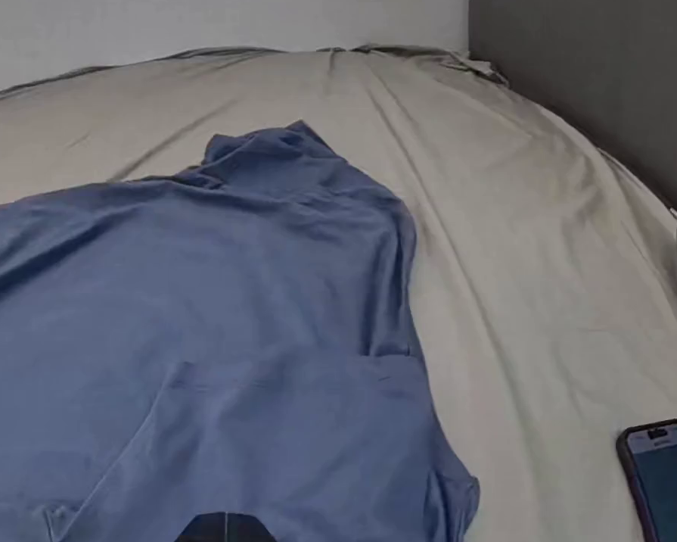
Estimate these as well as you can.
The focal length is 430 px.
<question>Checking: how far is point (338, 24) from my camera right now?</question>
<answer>It's roughly 1229 mm from the lens.</answer>
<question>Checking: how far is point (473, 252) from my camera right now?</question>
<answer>It's roughly 411 mm from the lens.</answer>
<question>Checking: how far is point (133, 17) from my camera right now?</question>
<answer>It's roughly 1100 mm from the lens.</answer>
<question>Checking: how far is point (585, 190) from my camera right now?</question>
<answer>It's roughly 564 mm from the lens.</answer>
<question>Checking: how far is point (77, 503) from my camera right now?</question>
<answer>It's roughly 187 mm from the lens.</answer>
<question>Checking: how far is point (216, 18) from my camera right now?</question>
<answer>It's roughly 1162 mm from the lens.</answer>
